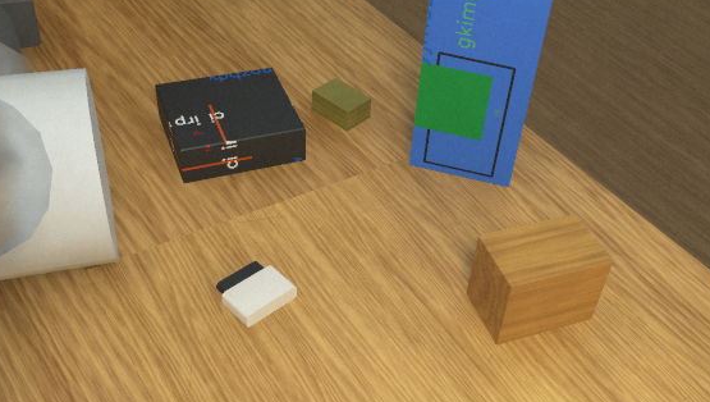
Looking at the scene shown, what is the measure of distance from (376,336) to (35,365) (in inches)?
7.00

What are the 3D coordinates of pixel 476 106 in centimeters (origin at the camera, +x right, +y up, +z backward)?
(7.8, 6.0, -53.2)

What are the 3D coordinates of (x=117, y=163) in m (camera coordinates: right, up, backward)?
(-0.155, 0.024, -0.565)

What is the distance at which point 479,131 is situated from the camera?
0.54 meters

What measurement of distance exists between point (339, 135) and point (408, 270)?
13.8cm

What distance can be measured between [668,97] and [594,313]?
1.91 meters

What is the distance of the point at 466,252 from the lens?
20.41 inches

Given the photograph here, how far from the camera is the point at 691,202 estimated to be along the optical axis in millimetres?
1909

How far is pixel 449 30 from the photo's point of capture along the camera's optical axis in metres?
0.50

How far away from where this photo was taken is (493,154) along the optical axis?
552 millimetres

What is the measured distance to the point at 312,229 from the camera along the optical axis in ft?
1.73

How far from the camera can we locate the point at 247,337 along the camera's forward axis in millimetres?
462

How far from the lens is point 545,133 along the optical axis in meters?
2.08

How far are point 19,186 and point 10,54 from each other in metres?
0.16

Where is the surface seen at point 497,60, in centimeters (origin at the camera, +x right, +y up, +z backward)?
(8.6, 8.5, -50.7)

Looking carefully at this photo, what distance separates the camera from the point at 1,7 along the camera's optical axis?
54.2 cm
